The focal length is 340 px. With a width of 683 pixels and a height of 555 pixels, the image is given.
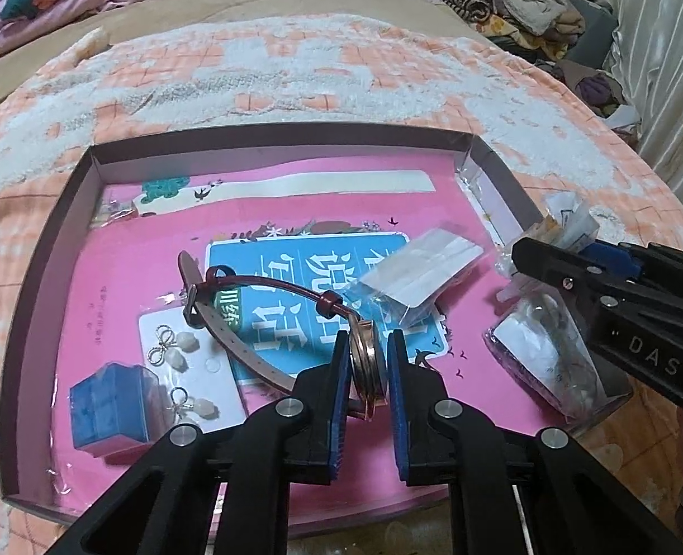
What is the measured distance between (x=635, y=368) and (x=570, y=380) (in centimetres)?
7.0

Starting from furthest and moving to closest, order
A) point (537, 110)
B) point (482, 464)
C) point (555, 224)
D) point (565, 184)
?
point (537, 110)
point (565, 184)
point (555, 224)
point (482, 464)

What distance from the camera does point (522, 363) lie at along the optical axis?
0.16 meters

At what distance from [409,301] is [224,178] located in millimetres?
155

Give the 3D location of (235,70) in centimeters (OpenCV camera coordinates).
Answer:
(-13.5, -24.9, 35.0)

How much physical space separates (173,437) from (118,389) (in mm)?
58

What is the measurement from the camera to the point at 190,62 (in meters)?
0.36

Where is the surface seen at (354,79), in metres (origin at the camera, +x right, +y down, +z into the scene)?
(0.012, -0.235, 0.363)

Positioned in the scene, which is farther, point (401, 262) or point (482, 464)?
point (401, 262)

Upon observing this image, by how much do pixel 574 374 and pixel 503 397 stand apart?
40 millimetres

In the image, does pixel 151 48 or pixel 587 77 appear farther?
pixel 587 77

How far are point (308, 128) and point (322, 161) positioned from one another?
27 mm

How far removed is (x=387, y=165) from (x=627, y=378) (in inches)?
8.69

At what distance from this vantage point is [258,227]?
20.2 centimetres

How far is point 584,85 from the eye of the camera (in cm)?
100.5

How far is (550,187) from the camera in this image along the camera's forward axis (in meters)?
0.28

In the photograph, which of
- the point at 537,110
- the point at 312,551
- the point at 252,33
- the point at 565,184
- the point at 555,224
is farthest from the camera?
the point at 252,33

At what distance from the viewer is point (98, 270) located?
17.1 cm

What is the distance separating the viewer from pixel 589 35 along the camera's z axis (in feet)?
3.43

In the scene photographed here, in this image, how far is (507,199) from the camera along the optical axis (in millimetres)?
224

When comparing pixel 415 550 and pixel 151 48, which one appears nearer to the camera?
pixel 415 550

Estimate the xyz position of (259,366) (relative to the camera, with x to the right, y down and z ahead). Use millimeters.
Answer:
(-34, 37, 137)

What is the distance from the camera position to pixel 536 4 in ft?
3.25
